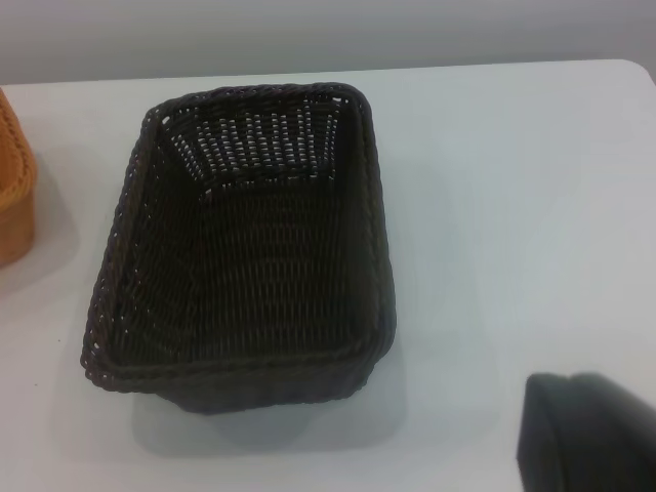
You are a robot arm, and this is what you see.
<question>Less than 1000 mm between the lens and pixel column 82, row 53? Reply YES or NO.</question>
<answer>YES</answer>
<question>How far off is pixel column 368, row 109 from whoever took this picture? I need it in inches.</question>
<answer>approx. 20.2 in</answer>
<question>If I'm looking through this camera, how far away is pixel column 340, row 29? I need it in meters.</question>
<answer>approx. 0.745 m</answer>
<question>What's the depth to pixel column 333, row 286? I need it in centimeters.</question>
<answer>approx. 49.4 cm</answer>
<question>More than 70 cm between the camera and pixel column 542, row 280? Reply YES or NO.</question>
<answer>NO</answer>
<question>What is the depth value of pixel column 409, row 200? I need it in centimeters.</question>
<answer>approx. 56.9 cm</answer>
